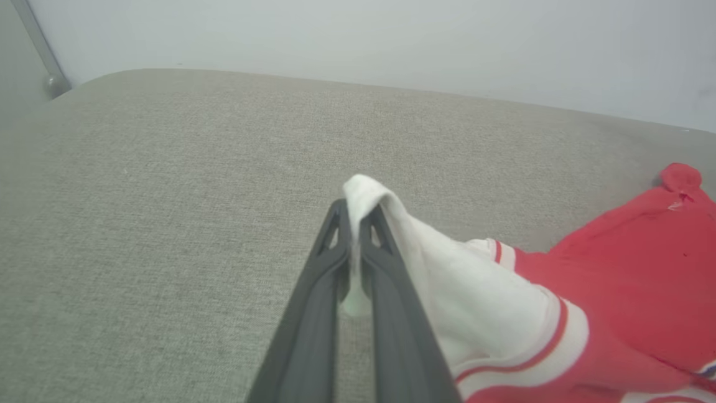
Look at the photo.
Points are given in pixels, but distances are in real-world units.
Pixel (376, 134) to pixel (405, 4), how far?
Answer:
13.8 in
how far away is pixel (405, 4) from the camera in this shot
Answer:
20.5 in
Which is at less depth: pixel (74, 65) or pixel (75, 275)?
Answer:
Pixel (75, 275)
